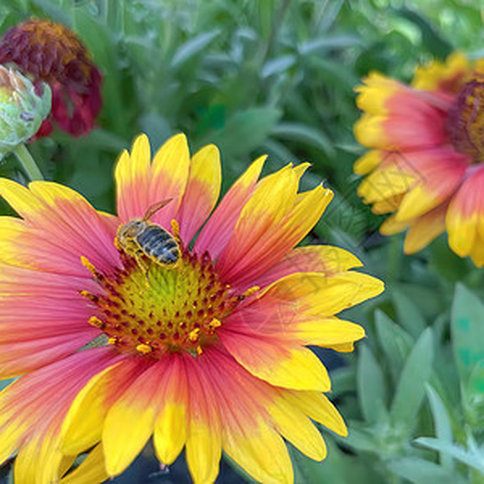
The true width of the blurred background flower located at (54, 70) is 3.2 centimetres.
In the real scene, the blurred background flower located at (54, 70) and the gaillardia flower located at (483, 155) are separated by 11.2 centimetres, point to point.
